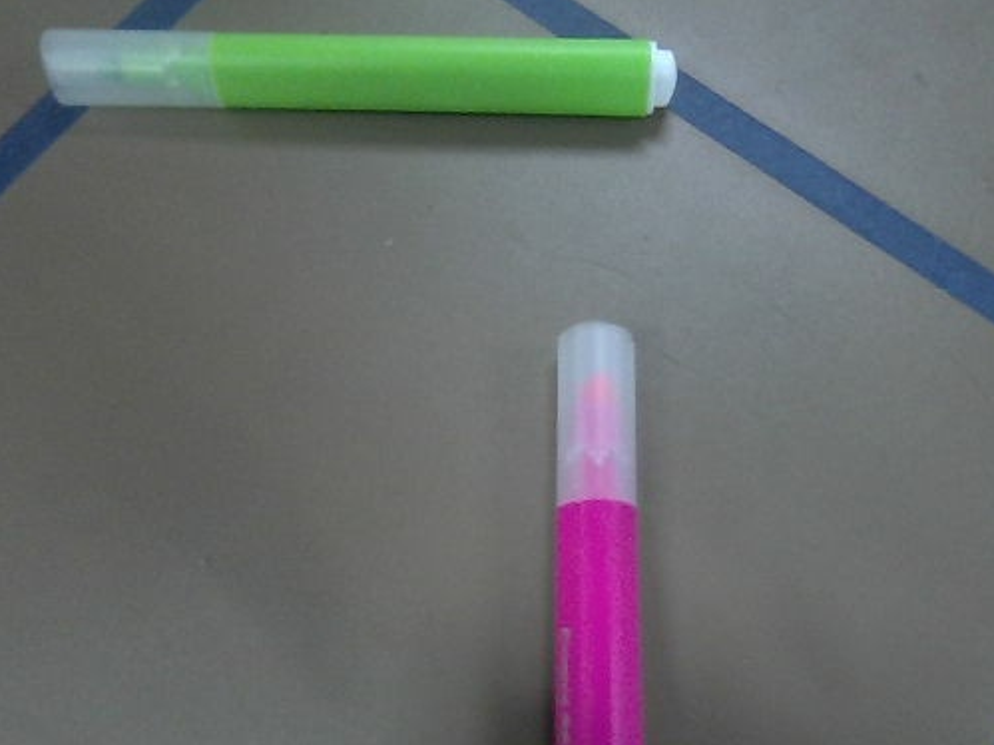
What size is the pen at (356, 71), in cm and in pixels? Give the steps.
Actual span ≈ 13.4 cm
Edges: (44, 65), (675, 79)
Span in the image = sqrt((675 - 44)^2 + (79 - 65)^2) = 631 px
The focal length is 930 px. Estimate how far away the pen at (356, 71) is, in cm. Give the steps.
Distance = focal length * actual span / span in the image = 930 * 13.4 / 631 = 19.7 cm
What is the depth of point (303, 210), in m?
0.199
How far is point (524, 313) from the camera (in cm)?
19.5
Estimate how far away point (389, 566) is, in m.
0.180
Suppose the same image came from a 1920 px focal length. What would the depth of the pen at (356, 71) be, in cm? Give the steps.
Distance = focal length * actual span / span in the image = 1920 * 13.4 / 631 = 40.8 cm
